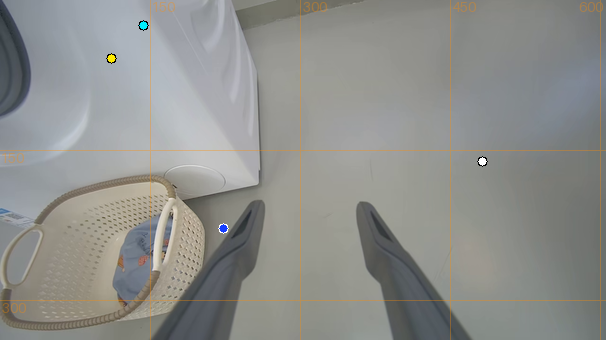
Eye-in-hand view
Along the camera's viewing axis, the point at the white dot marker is 42 centimetres out.
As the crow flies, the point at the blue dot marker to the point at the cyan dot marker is 35 centimetres.
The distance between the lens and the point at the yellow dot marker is 23 centimetres.
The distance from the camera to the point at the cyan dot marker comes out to 21 centimetres.
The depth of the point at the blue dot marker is 46 centimetres.
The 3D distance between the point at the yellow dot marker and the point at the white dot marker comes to 58 centimetres.
